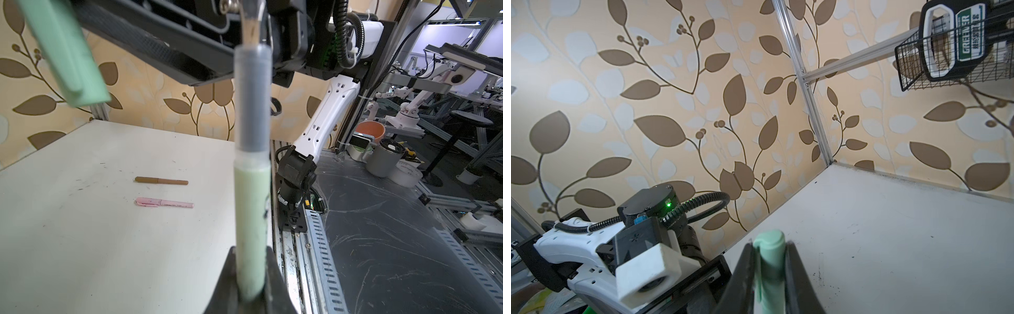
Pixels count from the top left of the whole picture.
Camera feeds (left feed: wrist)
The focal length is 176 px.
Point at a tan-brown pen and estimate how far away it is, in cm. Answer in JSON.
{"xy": [161, 181], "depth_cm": 48.6}
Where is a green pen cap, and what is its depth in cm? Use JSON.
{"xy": [64, 54], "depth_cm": 5.5}
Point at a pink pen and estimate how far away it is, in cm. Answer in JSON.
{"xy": [164, 203], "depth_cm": 43.7}
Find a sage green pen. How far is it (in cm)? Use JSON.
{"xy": [251, 212], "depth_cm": 5.9}
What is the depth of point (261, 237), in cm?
6.2
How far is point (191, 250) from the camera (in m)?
0.362
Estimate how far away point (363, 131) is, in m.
0.799
